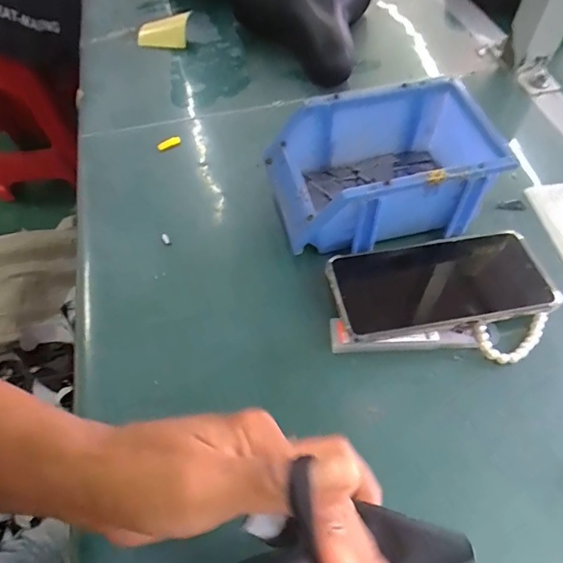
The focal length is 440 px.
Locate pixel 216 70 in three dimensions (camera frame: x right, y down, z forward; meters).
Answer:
(-0.083, -0.269, 0.570)

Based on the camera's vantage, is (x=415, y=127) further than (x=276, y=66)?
No

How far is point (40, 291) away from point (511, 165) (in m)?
0.83

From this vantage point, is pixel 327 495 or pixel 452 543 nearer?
pixel 327 495

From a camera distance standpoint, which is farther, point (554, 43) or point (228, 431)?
point (554, 43)

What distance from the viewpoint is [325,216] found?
0.34 metres

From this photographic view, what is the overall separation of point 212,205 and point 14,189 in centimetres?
142.5

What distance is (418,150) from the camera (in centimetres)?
45.7

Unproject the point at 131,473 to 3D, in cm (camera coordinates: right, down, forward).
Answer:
(-5.5, 7.1, 16.1)

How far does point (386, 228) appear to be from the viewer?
370 mm

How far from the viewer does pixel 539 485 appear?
0.917 ft

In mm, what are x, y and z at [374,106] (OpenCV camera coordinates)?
(85, -160, 407)

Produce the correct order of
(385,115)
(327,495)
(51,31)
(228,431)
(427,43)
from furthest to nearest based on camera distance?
1. (51,31)
2. (427,43)
3. (385,115)
4. (228,431)
5. (327,495)

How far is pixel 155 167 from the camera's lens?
18.82 inches

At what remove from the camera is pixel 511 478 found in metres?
0.28

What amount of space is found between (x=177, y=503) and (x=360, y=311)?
34.6 cm

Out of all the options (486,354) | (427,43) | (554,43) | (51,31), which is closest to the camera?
(486,354)

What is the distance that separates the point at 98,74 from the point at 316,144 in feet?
1.07

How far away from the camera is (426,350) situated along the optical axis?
0.33 m

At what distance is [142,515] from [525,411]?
268 mm

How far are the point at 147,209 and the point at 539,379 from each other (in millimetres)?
377

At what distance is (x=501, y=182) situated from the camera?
44.5 cm

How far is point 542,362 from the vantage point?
0.33 metres
